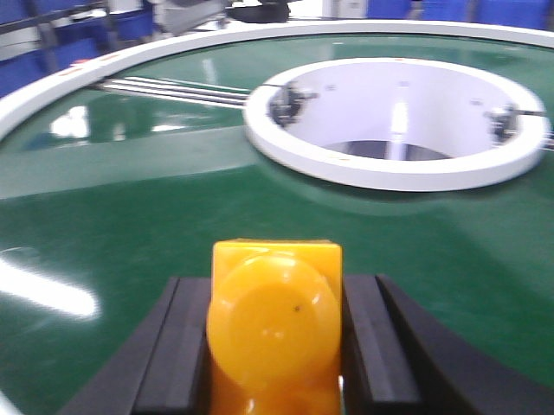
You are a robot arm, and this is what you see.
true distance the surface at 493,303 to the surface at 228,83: 88.0 cm
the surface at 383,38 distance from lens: 157.4 cm
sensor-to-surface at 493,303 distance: 46.6 cm
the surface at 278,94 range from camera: 98.5 cm
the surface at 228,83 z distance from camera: 115.1 cm
